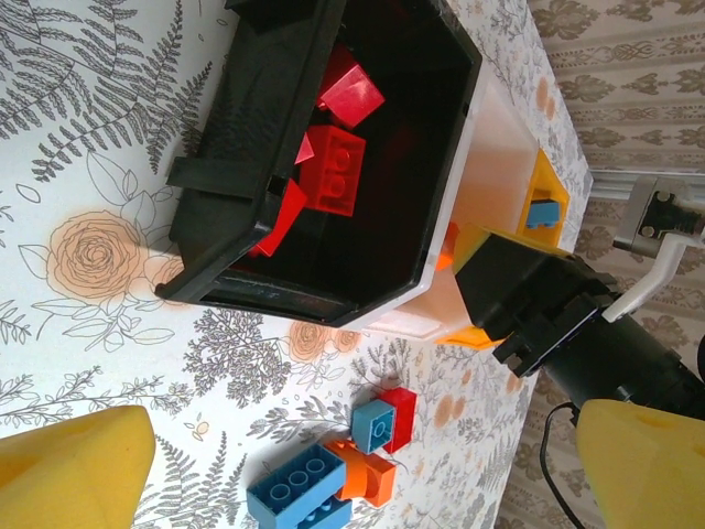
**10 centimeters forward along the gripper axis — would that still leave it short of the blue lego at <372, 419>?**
yes

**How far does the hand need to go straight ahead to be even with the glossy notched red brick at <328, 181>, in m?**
0.179 meters

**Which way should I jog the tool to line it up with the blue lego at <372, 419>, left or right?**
right

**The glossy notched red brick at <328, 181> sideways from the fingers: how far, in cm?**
1.9 centimeters to the left

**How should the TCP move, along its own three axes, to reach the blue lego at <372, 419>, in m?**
0.011 meters to the right, then 0.185 meters down, then 0.182 meters forward

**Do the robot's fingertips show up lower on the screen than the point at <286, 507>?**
no

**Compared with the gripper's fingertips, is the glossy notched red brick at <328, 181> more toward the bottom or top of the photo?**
top

